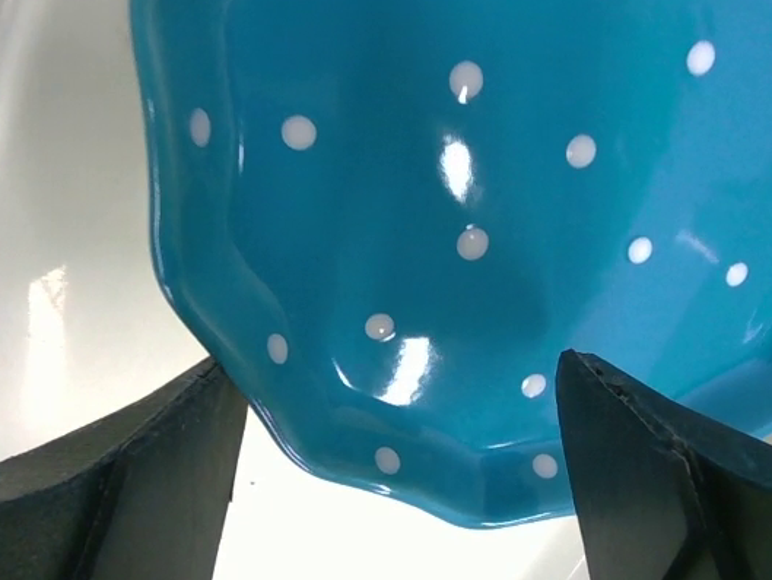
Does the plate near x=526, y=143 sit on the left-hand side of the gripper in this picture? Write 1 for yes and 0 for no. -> 0
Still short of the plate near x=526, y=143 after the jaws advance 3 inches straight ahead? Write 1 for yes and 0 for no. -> 0
